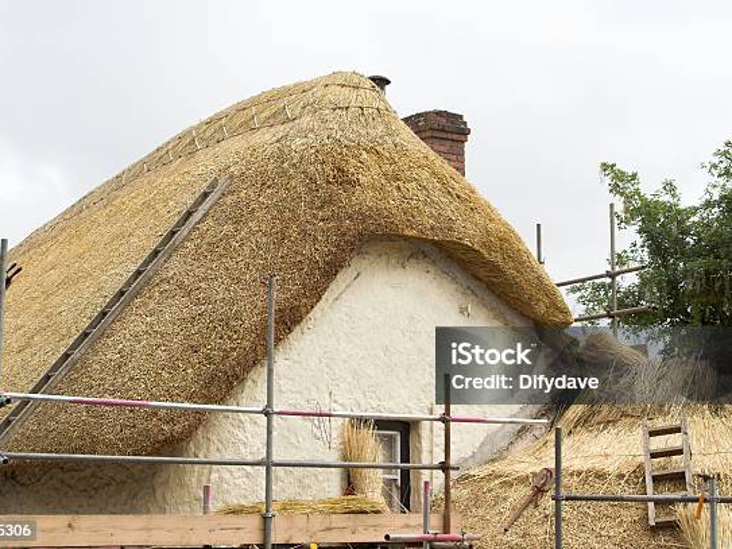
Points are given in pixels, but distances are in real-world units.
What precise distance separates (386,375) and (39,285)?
3.78m

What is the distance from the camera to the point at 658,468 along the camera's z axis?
37.5ft

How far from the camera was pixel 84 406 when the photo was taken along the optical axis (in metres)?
10.4

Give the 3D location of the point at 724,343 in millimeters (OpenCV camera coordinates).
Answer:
(3943, 756, 14983)

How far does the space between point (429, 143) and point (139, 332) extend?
5.42 m

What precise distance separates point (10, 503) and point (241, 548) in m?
2.90

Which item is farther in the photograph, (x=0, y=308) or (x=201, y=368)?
(x=201, y=368)

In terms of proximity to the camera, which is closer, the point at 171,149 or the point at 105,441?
the point at 105,441

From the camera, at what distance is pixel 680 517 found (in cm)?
1059

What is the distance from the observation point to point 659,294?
673 inches

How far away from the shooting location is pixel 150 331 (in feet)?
35.1

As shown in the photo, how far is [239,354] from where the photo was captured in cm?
1091

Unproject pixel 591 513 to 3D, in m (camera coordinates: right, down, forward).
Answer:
(1.83, 1.94, 11.07)

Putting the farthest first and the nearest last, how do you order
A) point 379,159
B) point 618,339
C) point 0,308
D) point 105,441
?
point 618,339 > point 379,159 > point 105,441 > point 0,308

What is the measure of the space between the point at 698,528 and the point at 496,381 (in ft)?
10.2

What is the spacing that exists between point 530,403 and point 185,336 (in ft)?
12.9

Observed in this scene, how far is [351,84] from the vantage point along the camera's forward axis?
43.6 feet

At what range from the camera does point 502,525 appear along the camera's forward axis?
36.4ft

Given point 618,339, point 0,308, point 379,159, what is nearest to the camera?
point 0,308

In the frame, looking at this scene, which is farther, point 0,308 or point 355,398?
point 355,398

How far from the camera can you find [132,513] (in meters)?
11.0

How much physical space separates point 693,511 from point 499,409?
8.99 ft

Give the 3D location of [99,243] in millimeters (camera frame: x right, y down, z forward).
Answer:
(-2632, -306, 13413)
